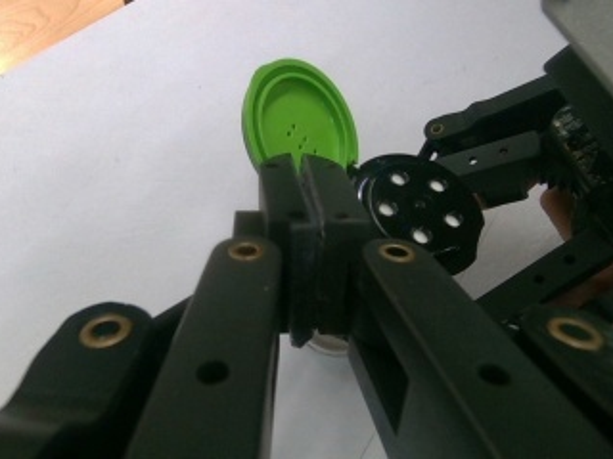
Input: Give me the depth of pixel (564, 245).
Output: approx. 0.134 meters
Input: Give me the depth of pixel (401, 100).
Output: approx. 0.294 meters
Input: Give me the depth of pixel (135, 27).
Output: approx. 0.284 meters
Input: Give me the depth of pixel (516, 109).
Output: approx. 0.148 meters
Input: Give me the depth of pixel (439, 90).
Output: approx. 0.305 meters
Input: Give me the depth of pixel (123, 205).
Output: approx. 0.217 meters
